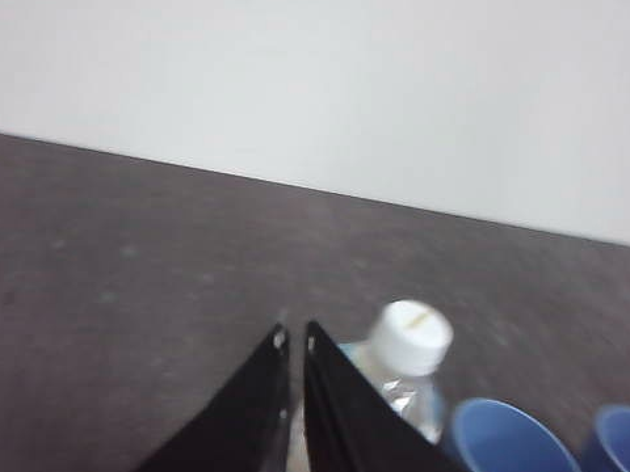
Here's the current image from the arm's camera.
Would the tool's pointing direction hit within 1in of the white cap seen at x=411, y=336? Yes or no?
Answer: no
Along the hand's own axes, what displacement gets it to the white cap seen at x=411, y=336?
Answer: 1.9in right / 3.0in down / 4.6in forward
